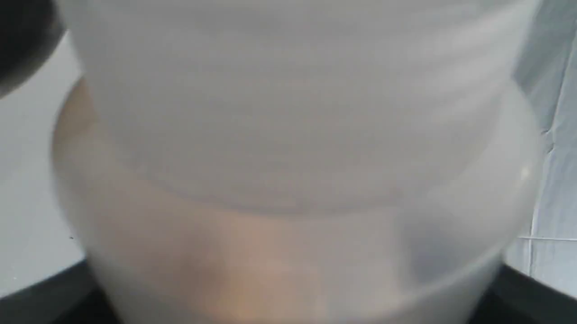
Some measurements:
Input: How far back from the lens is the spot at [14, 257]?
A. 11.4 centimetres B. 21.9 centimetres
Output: B
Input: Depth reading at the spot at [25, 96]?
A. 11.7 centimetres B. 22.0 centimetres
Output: B
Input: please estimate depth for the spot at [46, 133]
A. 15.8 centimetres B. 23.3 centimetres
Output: B
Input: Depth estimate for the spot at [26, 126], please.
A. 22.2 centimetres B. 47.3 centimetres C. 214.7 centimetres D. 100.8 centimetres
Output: A
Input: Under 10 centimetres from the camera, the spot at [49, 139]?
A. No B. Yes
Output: A
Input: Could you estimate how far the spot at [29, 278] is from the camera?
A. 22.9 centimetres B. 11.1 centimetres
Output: A
